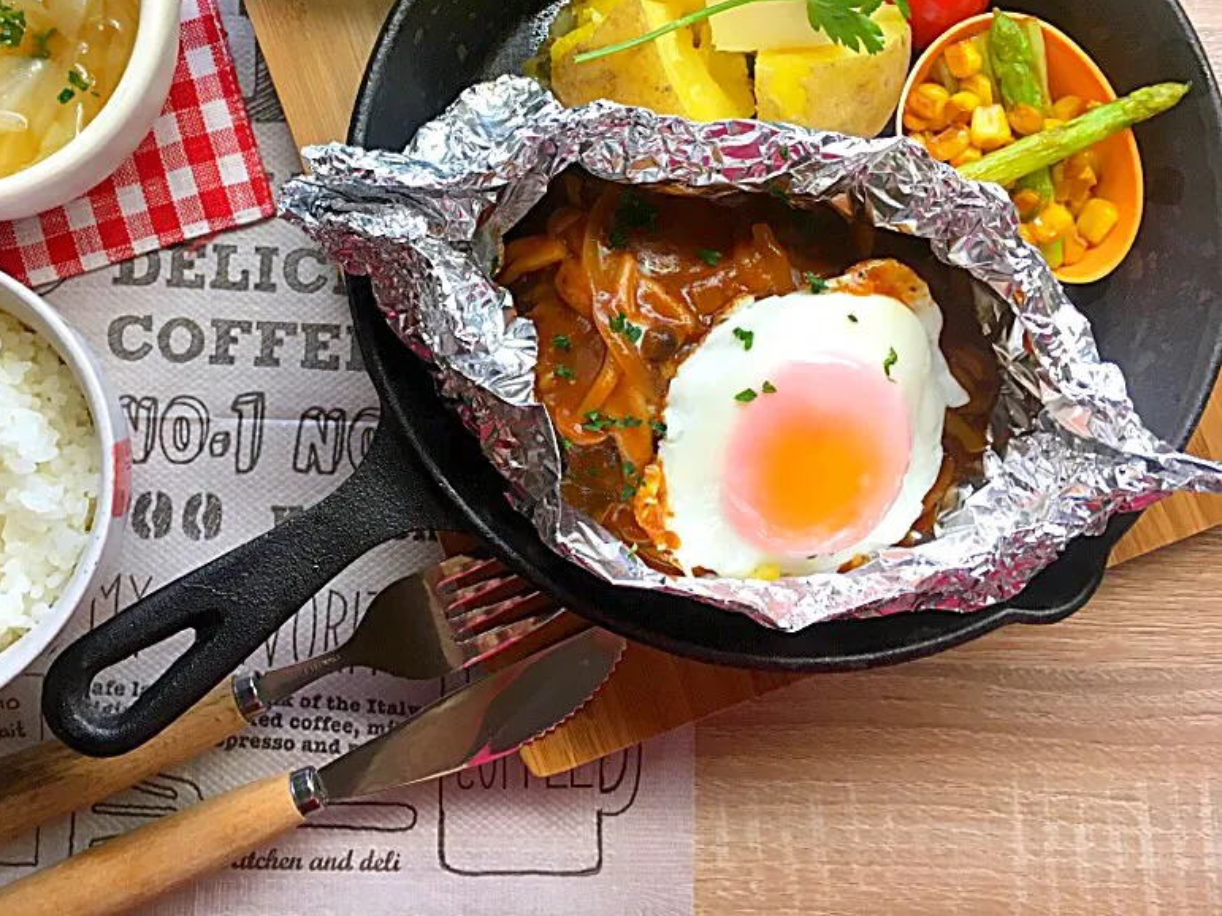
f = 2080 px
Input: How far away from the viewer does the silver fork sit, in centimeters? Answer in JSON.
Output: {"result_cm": 55.3}
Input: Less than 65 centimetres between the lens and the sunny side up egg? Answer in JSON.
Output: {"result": true}
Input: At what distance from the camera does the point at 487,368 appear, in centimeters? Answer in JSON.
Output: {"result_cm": 49.3}
